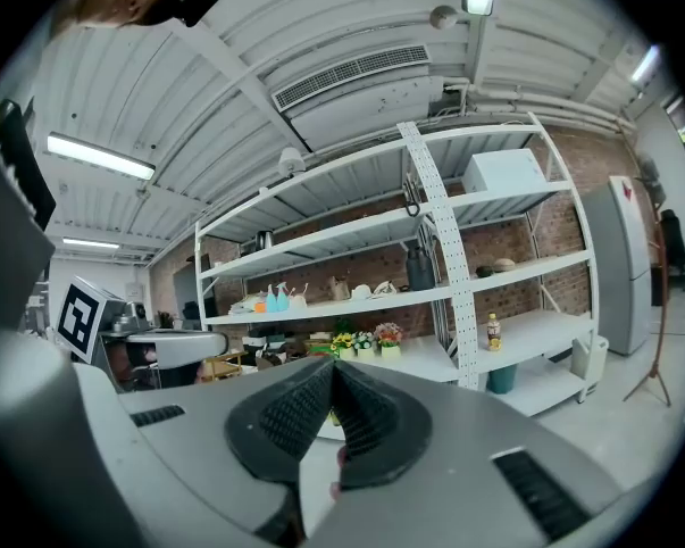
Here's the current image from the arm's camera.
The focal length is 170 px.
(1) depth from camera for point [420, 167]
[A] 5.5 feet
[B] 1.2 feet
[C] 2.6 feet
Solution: C
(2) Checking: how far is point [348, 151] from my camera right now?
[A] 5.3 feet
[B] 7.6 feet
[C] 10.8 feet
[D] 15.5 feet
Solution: A
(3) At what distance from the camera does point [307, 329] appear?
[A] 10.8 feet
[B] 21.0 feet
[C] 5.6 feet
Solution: C
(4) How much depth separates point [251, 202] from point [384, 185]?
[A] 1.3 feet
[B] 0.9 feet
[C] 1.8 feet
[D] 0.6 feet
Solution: D
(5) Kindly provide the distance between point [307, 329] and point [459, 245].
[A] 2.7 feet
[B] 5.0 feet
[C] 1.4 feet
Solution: B
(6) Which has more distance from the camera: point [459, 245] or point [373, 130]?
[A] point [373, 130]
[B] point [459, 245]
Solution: A
